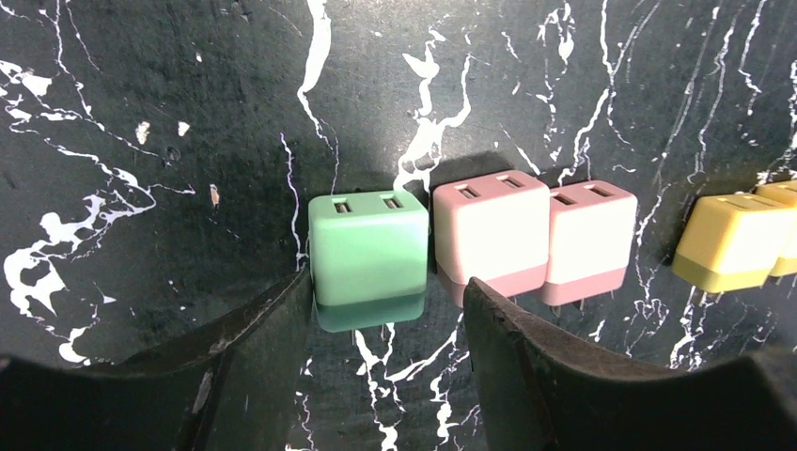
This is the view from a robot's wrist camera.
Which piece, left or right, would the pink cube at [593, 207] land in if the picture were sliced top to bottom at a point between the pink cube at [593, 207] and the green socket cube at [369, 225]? Right
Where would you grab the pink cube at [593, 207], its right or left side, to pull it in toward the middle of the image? Left
